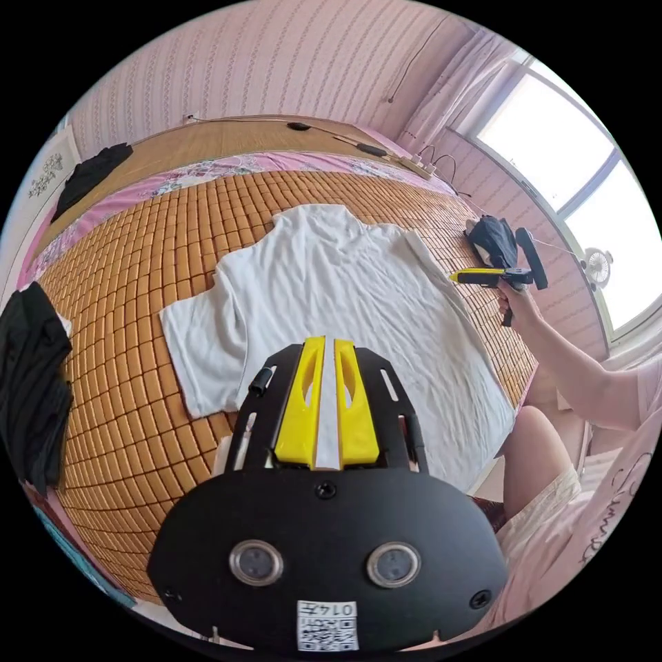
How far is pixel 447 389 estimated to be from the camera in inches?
12.12

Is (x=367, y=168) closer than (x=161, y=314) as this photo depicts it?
No

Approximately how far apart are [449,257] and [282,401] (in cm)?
59.8

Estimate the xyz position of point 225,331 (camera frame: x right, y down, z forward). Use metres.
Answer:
(-0.145, -0.009, 0.236)

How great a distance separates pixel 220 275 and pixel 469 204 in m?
1.33

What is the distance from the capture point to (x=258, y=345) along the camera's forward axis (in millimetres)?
245

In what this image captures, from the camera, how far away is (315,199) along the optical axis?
15.42 inches

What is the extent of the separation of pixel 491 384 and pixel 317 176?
0.71m

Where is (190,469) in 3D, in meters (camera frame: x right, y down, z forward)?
(-0.174, 0.160, 0.164)

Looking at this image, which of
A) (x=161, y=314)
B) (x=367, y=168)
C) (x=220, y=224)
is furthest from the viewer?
(x=367, y=168)

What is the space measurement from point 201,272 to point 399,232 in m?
0.44

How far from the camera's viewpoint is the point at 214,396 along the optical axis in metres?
0.21

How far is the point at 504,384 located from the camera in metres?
0.38

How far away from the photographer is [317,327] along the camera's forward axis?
281 millimetres

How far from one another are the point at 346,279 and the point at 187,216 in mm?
363

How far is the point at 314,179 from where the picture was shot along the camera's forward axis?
43.3 centimetres

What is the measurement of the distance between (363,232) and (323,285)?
0.18m

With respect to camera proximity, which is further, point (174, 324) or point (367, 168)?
point (367, 168)

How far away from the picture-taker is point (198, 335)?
0.735ft

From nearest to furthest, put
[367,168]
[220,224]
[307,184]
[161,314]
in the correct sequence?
[161,314]
[220,224]
[307,184]
[367,168]

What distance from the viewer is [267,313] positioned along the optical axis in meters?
0.27

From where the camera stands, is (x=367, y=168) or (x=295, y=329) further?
(x=367, y=168)

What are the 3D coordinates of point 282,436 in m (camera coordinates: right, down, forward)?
(-0.019, 0.036, 0.065)
